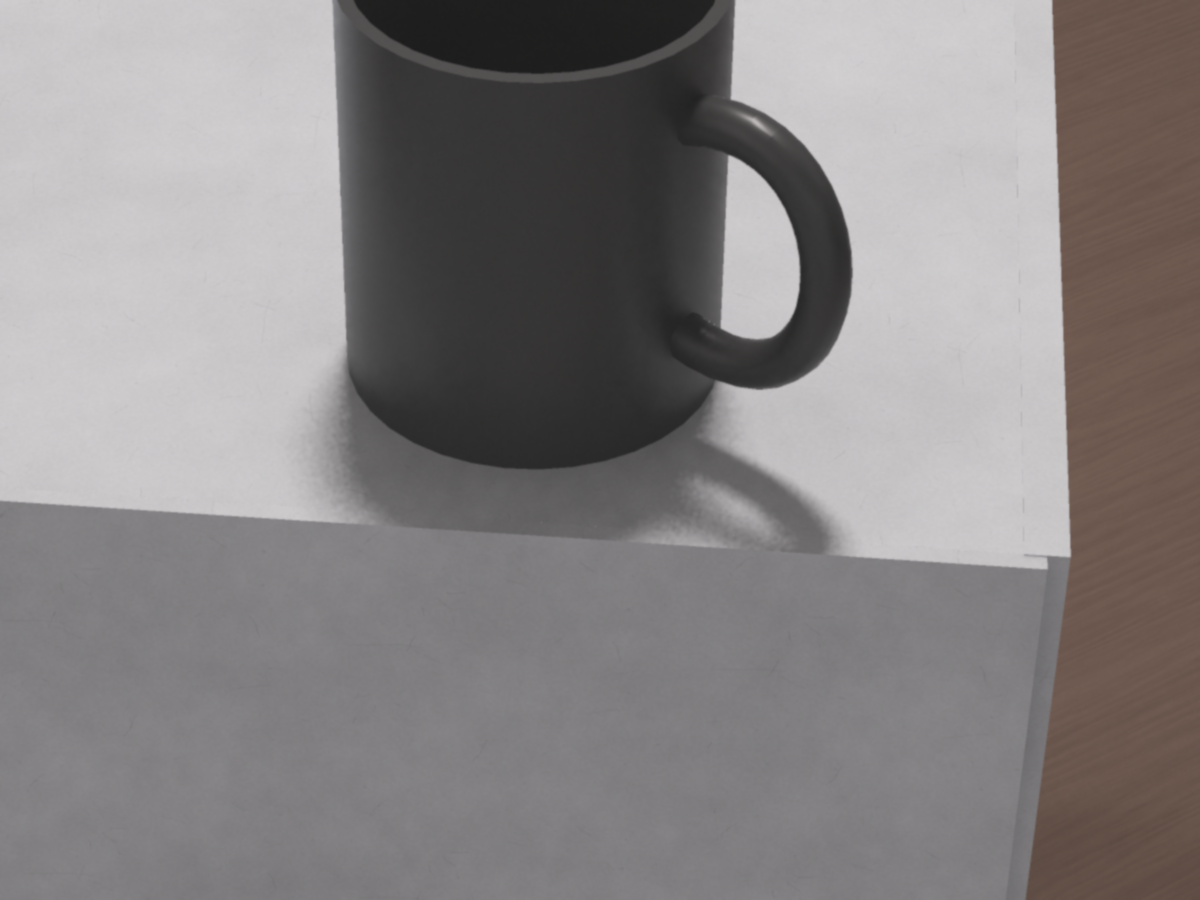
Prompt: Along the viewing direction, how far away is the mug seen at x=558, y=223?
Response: 0.641 m.

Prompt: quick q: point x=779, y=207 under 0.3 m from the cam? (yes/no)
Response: No.

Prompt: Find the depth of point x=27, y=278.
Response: 0.726 m.

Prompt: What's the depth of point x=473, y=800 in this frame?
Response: 0.709 m.

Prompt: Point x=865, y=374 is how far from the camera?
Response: 0.704 m.

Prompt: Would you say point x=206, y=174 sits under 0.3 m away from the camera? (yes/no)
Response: No.

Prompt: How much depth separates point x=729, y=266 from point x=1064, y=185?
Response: 0.786 m.

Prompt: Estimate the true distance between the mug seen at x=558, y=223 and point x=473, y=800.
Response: 0.135 m.

